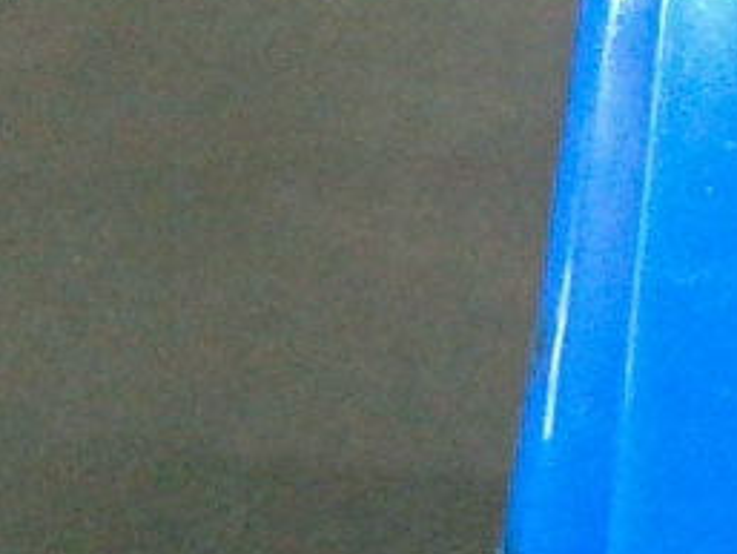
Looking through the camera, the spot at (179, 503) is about 41 centimetres away.
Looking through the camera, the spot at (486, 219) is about 52 centimetres away.
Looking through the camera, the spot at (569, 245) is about 9 centimetres away.
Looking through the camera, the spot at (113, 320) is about 48 centimetres away.
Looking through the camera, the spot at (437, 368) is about 45 centimetres away.
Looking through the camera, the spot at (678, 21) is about 9 centimetres away.
